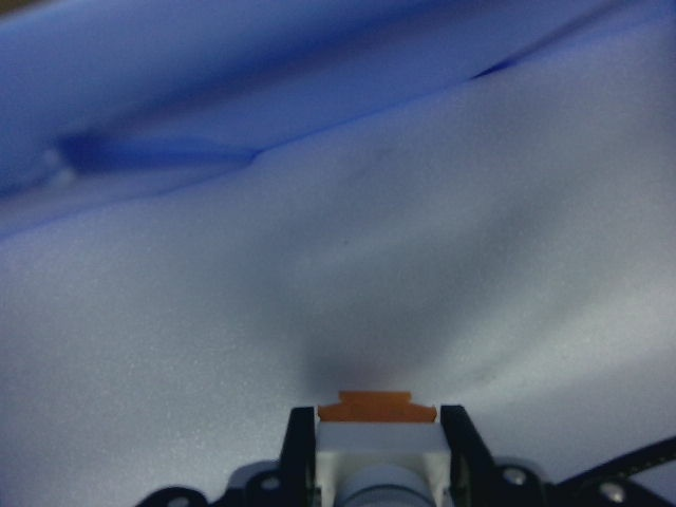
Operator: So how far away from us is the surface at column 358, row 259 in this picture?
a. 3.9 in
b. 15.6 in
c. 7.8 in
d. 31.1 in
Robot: c. 7.8 in
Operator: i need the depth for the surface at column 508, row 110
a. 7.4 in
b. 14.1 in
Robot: a. 7.4 in
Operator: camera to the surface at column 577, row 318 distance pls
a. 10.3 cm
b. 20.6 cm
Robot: b. 20.6 cm
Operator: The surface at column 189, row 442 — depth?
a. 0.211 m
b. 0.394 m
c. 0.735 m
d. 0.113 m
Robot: a. 0.211 m
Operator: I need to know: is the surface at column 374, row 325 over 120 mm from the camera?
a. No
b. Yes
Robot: b. Yes
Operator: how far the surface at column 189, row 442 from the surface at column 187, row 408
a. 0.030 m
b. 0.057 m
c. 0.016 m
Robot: c. 0.016 m
